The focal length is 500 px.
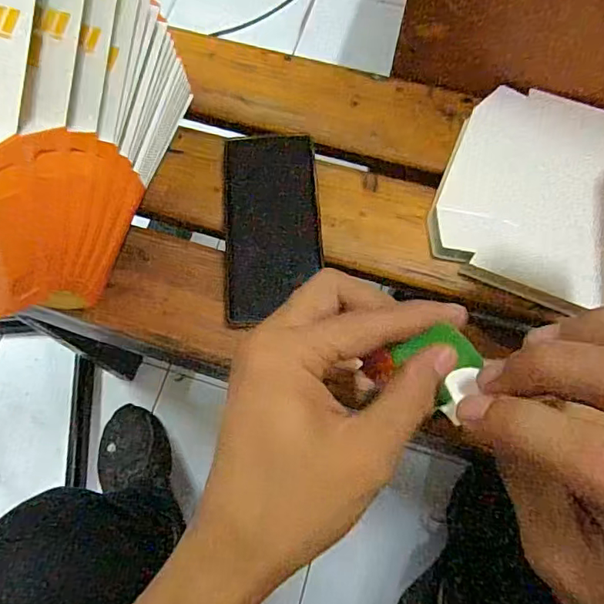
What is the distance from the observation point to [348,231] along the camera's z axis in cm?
40.7

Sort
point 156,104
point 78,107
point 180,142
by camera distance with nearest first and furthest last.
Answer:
point 78,107
point 156,104
point 180,142

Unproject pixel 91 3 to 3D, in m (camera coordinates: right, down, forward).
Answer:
(-0.131, -0.185, 0.298)

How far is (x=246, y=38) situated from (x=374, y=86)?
2.517 feet

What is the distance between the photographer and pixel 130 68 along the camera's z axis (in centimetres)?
34.5

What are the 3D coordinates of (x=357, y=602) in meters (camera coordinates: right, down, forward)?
(0.075, 0.416, 0.721)

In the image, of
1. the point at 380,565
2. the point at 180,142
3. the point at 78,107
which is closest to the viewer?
the point at 78,107

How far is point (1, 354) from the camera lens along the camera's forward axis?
32.58 inches

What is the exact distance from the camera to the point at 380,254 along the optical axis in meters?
0.404

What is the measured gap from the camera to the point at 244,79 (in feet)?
1.529

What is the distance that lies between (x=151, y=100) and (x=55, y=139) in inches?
4.80

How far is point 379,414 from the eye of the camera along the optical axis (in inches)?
7.32

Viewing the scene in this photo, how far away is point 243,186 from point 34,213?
18.1 centimetres

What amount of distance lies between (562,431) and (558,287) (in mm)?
237

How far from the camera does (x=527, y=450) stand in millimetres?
146

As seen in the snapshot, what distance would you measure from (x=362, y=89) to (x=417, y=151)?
0.264 ft

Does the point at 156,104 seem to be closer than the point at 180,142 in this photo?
Yes

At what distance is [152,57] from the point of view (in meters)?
0.368

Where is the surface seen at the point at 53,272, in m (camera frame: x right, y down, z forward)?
(-0.159, -0.019, 0.312)

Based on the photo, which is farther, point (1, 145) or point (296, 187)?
point (296, 187)

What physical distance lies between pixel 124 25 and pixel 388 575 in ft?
2.394

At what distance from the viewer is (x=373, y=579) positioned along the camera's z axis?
0.726 m

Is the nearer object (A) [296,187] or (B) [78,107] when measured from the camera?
(B) [78,107]
